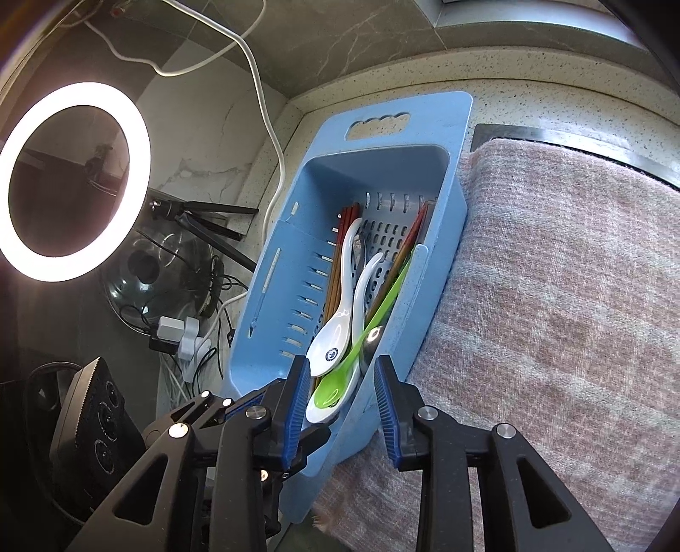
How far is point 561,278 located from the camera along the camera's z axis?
0.408 feet

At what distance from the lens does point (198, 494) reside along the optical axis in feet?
0.171

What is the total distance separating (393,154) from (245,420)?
20.2 cm

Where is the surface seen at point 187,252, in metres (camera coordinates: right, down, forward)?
(-0.361, -0.100, 0.534)

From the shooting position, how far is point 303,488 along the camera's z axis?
0.524 ft

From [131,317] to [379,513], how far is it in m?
0.605

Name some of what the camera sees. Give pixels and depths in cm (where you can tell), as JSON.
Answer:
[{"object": "pinkish-grey towel", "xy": [553, 297], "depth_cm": 12.7}, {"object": "green plastic spoon", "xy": [340, 378], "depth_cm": 23.0}, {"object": "white ceramic spoon", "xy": [334, 340], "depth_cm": 25.2}, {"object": "blue slotted basket", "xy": [281, 272], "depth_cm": 27.7}, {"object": "ring light", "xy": [72, 183]}]

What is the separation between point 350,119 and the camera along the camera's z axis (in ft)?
0.739

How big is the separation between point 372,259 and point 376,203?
76 mm

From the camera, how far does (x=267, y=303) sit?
0.278m

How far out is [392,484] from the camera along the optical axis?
0.541 feet

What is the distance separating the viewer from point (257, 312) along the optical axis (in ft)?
0.896

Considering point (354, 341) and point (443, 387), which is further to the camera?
point (354, 341)

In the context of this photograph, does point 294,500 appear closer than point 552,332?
No

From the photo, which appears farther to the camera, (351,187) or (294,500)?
(351,187)

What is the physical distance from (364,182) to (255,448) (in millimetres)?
259

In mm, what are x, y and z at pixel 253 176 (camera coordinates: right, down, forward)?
(-169, -227, 447)

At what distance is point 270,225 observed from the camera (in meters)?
0.423
